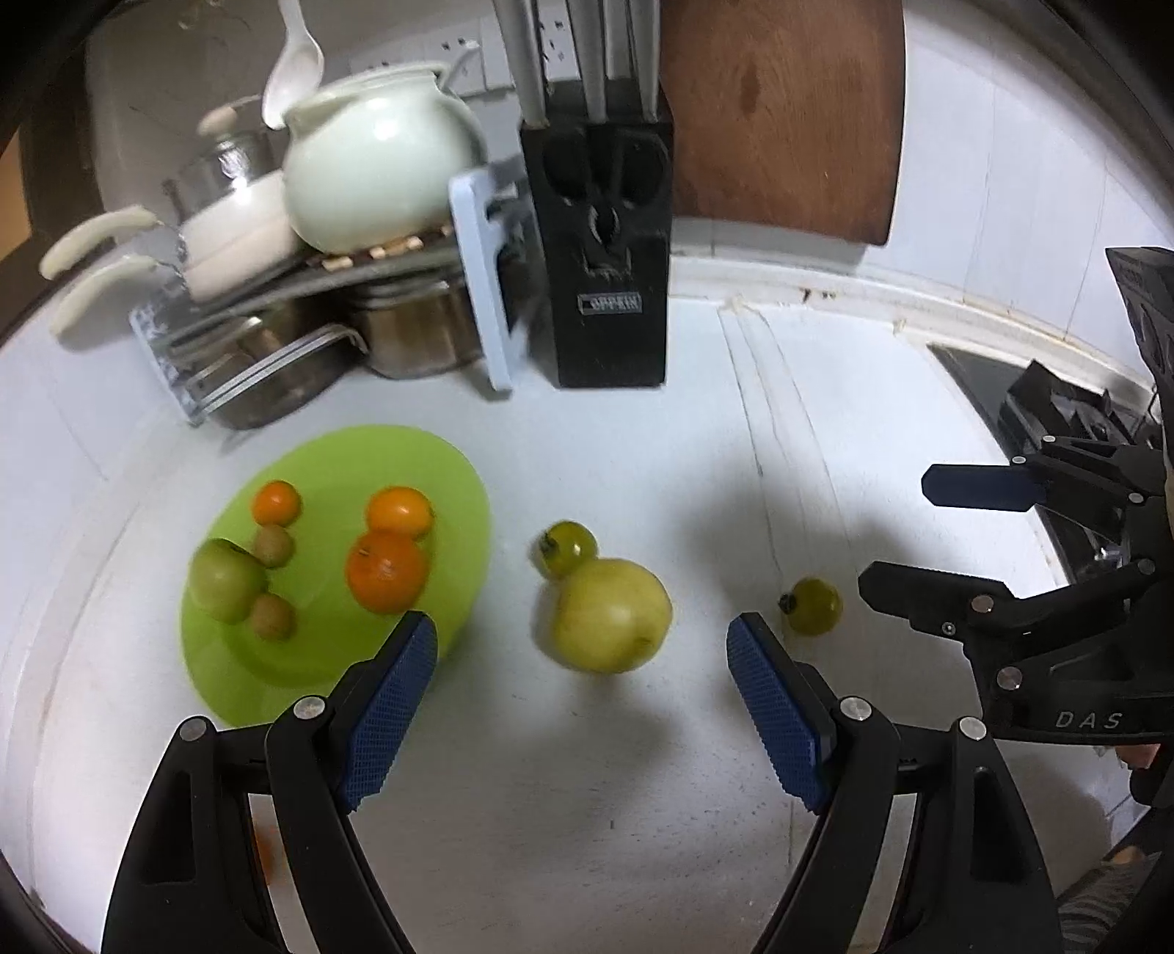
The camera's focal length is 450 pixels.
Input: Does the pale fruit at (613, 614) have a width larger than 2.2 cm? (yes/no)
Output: Yes.
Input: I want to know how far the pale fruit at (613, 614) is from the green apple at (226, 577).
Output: 21.1 cm.
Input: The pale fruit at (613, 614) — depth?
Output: 16.6 cm.
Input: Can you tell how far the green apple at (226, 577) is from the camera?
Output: 19.0 cm.
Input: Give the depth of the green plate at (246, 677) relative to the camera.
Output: 17.9 cm.
